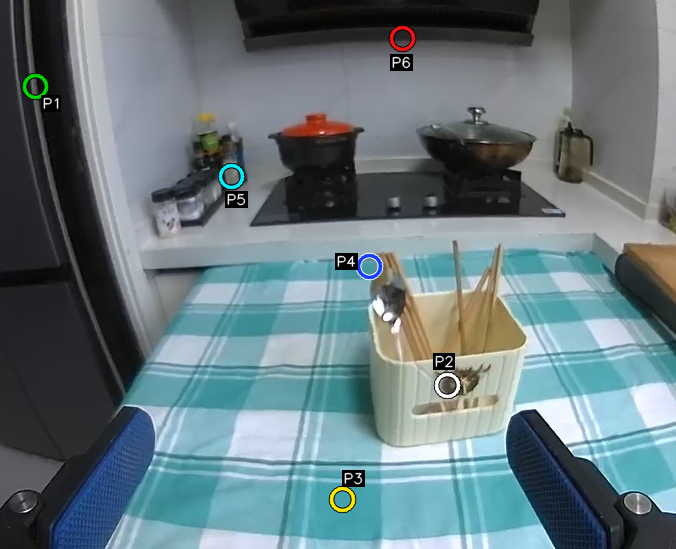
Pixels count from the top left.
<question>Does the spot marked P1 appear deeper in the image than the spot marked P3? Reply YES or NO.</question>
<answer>YES</answer>
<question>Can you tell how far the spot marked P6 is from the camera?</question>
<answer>43.9 inches</answer>
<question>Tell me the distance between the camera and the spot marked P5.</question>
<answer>49.6 inches</answer>
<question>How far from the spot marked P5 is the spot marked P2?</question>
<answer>41.3 inches</answer>
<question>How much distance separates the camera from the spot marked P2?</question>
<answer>15.8 inches</answer>
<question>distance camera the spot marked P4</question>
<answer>33.4 inches</answer>
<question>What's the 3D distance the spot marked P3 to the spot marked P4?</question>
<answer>20.7 inches</answer>
